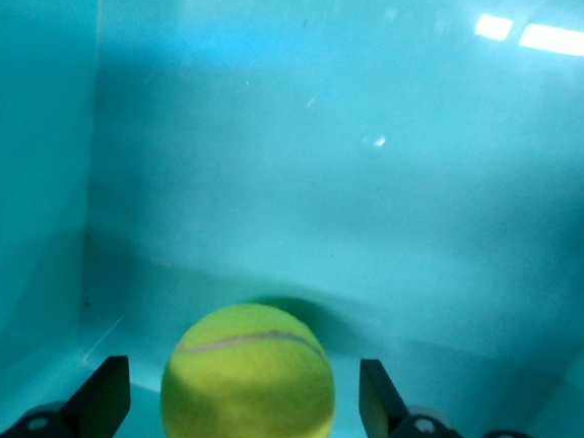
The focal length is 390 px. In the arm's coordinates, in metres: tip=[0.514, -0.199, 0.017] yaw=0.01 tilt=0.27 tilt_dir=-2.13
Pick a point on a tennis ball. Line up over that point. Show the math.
Tennis ball: pixel (247, 390)
Spot straight below the gripper: (247, 367)
Error right in the image: about 0.007 m
Error up in the image: about 0.016 m, ignoring height (the point only appears below the landing spot because of the viewpoint)
Image right, in the arm's axes = (cos(yaw), sin(yaw)) = (cos(0.01), sin(0.01)) = (1.000, 0.010)
Image up, in the arm's axes = (-sin(yaw), cos(yaw)) = (-0.010, 1.000)
Move = error right * image right + error up * image up = 0.007 * (1.000, 0.010) + 0.016 * (-0.010, 1.000) = (0.007, 0.016) m
Target = tip + move = (0.514, -0.199) + (0.007, 0.016) = (0.521, -0.183) m
Distance to move = sqrt(0.007^2 + 0.016^2) = 0.017 m
Lined up before moving (within 0.02 m)? 0.017 < 0.02, so yes
